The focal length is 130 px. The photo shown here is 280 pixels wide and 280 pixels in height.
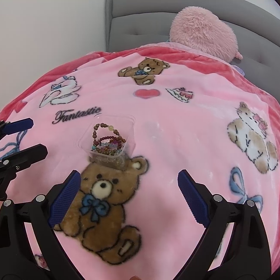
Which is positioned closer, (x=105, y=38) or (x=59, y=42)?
(x=59, y=42)

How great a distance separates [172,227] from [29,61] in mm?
1062

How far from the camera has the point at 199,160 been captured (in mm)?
254

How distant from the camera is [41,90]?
0.483m

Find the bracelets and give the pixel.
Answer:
(107,142)

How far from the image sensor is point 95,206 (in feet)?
0.675

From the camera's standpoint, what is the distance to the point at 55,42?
59.7cm

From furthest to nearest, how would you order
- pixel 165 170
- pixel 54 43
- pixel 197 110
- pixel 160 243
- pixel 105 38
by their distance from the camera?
1. pixel 105 38
2. pixel 54 43
3. pixel 197 110
4. pixel 165 170
5. pixel 160 243

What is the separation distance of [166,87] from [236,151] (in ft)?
1.042

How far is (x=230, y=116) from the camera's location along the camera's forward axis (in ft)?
1.090

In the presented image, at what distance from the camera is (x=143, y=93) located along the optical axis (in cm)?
41.4

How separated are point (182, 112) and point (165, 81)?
0.180 metres

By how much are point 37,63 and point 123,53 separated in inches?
23.32

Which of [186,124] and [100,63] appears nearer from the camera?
[186,124]

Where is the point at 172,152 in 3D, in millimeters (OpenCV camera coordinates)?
(70, 27, 274)

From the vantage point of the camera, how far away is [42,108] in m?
0.393

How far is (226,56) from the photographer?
0.496 metres

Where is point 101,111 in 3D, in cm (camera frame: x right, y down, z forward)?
(-11.2, -8.3, 36.8)
